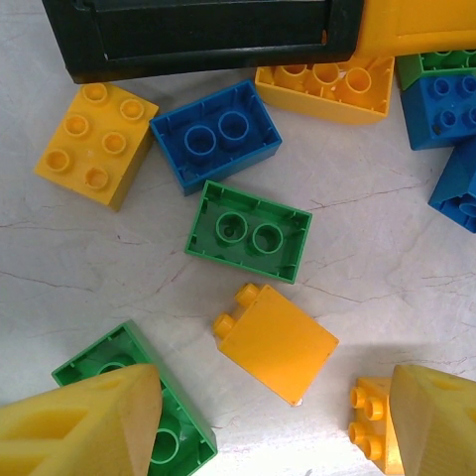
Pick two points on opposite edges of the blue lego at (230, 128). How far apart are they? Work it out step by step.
True size ≈ 4.8 cm
Edges: (168, 158), (266, 111)
Size in the image = √((266 − 168)² + (158 − 111)²) = 109 px
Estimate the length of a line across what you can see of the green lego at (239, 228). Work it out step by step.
True size ≈ 4.9 cm
Edges: (197, 216), (302, 247)
Size in the image = √((302 − 197)² + (247 − 216)²) = 109 px
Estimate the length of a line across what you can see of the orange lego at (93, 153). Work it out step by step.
True size ≈ 4.7 cm
Edges: (76, 191), (124, 91)
Size in the image = √((124 − 76)² + (191 − 91)²) = 111 px
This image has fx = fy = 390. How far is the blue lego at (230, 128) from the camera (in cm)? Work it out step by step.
Distance = focal length × true size / size in the image = 390 × 4.8 / 109 = 17.2 cm
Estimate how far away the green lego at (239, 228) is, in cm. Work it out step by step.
Distance = focal length × true size / size in the image = 390 × 4.9 / 109 = 17.5 cm
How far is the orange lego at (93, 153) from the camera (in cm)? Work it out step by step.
Distance = focal length × true size / size in the image = 390 × 4.7 / 111 = 16.5 cm
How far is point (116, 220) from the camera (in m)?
0.176
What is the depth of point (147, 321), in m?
0.173
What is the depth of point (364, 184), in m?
0.201
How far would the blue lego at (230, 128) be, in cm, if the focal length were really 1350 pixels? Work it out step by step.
Distance = focal length × true size / size in the image = 1350 × 4.8 / 109 = 59.4 cm
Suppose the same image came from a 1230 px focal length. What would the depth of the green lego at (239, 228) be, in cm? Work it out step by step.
Distance = focal length × true size / size in the image = 1230 × 4.9 / 109 = 55.3 cm
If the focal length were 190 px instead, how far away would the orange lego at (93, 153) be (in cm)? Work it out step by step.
Distance = focal length × true size / size in the image = 190 × 4.7 / 111 = 8.0 cm
